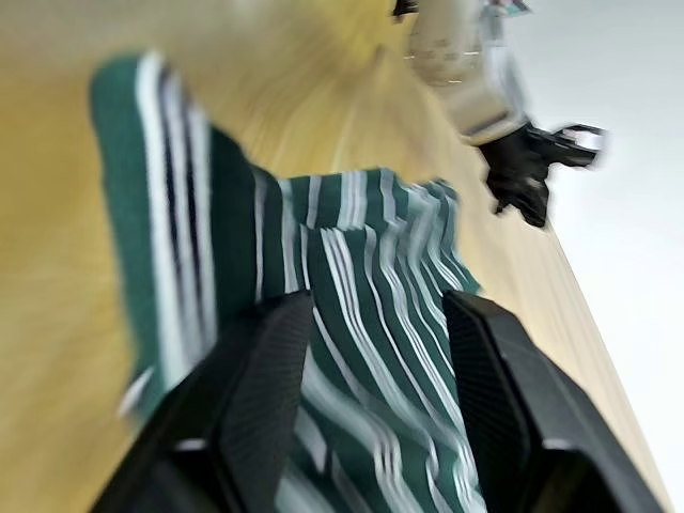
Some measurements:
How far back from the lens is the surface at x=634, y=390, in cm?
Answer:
59 cm
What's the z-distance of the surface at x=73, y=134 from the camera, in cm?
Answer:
10 cm
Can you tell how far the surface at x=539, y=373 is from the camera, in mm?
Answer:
61 mm
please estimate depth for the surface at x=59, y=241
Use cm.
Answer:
9 cm
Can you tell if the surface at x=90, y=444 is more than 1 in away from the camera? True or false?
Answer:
True
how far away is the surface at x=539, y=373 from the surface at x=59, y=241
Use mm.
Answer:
127 mm
